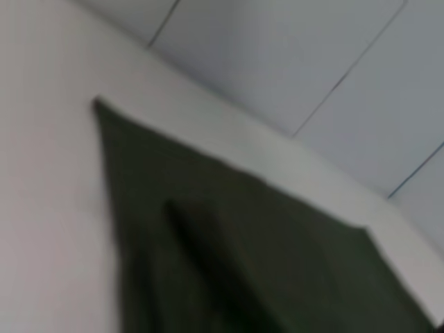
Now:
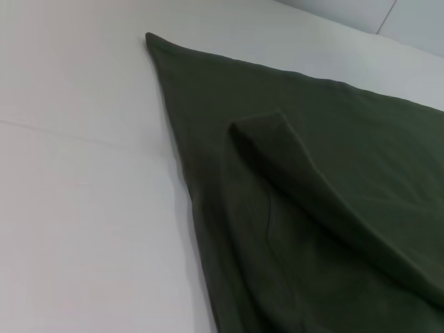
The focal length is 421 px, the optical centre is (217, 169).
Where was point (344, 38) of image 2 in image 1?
[263, 136]
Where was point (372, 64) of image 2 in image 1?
[283, 164]
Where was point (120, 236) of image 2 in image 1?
[50, 287]
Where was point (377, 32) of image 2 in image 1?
[293, 136]
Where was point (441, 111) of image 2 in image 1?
[333, 215]
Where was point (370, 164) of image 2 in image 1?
[273, 252]
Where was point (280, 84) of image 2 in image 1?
[207, 167]
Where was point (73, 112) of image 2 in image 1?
[19, 159]
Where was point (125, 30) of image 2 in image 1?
[76, 90]
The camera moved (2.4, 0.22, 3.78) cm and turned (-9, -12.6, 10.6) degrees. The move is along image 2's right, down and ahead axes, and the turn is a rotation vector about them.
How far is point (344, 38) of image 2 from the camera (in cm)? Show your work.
Same point in image 1: (263, 136)
Lens distortion: small
Corrected for the turn = (263, 136) rotated by (9, 12.6, -10.6) degrees = (349, 47)
Disparity in y = 47 - 38 = 9 px, too small to triangulate
Depth ~ 74.8 cm
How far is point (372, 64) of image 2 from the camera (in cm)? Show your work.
Same point in image 1: (283, 164)
Lens distortion: small
Corrected for the turn = (283, 164) rotated by (9, 12.6, -10.6) degrees = (376, 73)
Disparity in y = 73 - 64 = 9 px, too small to triangulate
Depth ~ 67.6 cm
